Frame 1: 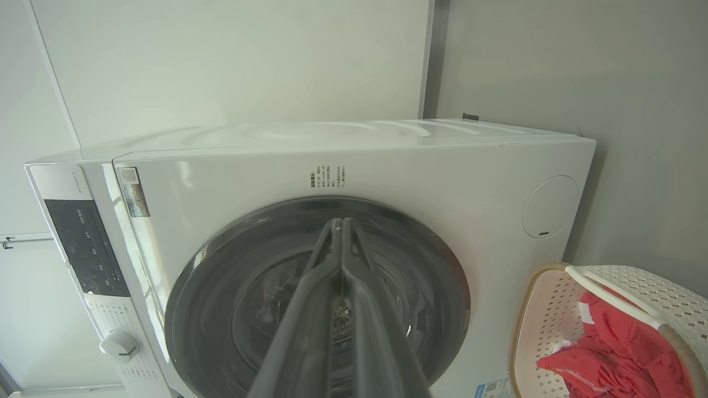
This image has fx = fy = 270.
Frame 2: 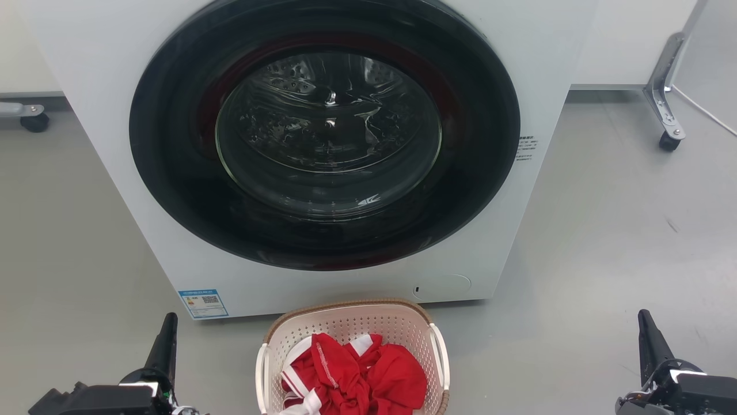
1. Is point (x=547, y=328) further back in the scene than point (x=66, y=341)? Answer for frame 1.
no
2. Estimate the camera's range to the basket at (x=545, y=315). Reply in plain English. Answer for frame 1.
Close to 45.9 cm.
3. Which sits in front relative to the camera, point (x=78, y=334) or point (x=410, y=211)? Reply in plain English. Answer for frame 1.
Point (x=410, y=211) sits closer.
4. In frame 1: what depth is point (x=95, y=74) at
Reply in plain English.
I'd say 77.3 cm.
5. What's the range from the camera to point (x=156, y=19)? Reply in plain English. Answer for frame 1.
Point (x=156, y=19) sits about 74.5 cm away.
